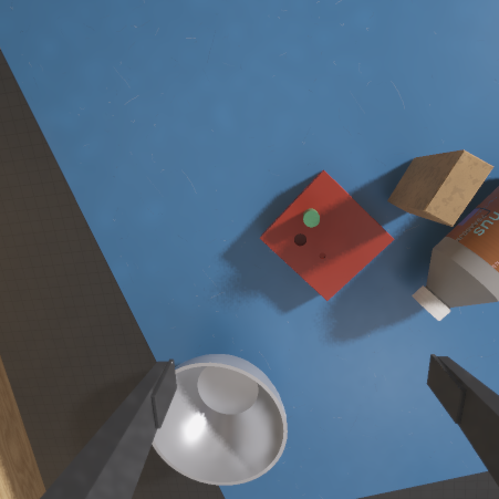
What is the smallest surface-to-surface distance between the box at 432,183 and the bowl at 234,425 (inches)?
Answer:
7
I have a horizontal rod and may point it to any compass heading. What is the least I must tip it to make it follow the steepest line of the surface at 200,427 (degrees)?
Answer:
54
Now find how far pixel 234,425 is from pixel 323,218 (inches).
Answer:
9
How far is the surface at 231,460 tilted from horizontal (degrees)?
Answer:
68
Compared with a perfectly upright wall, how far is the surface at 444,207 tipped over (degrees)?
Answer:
90
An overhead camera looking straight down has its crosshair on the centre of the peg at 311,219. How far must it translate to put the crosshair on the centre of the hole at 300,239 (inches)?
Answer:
1
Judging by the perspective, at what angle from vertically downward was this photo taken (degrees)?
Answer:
15
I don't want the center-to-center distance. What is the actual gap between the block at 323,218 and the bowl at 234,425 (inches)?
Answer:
3
